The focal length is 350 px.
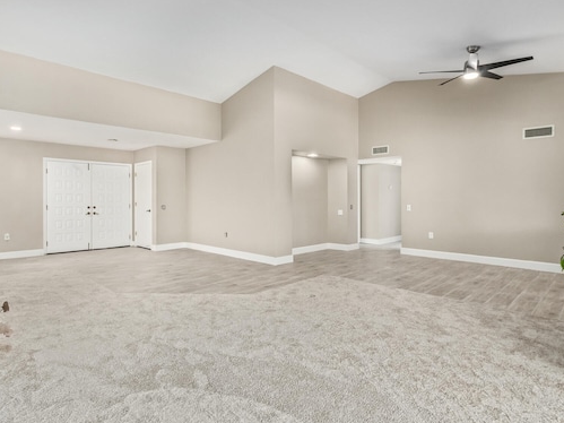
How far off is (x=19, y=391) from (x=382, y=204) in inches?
336

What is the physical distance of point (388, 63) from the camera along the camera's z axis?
6356 millimetres

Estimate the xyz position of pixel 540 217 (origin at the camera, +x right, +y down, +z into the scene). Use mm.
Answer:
(4379, 93, 6345)

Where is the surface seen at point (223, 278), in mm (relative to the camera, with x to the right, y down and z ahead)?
(-929, 1039, 5340)

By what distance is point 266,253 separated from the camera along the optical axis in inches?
259

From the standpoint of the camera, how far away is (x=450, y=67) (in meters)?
6.27

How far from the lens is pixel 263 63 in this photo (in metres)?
6.11

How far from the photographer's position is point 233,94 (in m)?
7.06

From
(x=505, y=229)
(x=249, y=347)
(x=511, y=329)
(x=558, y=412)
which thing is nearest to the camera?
(x=558, y=412)

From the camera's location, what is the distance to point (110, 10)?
13.6 ft

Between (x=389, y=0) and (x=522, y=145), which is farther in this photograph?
(x=522, y=145)

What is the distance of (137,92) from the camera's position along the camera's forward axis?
235 inches

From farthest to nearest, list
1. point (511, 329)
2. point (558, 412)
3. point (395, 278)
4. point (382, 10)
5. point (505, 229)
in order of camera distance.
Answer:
point (505, 229) > point (395, 278) > point (382, 10) > point (511, 329) > point (558, 412)

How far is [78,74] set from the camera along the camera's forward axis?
17.0 ft

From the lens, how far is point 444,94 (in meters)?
7.17

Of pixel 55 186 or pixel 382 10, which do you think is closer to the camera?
pixel 382 10

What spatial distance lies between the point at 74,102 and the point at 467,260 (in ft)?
24.9

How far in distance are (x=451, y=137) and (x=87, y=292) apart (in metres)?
7.02

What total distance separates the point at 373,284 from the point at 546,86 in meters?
4.58

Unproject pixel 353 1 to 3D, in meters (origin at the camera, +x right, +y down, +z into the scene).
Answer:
(0.83, -2.50, 4.13)

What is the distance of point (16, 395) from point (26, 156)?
21.2 feet

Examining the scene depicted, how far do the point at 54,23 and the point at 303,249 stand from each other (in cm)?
608

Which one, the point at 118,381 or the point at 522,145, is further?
the point at 522,145
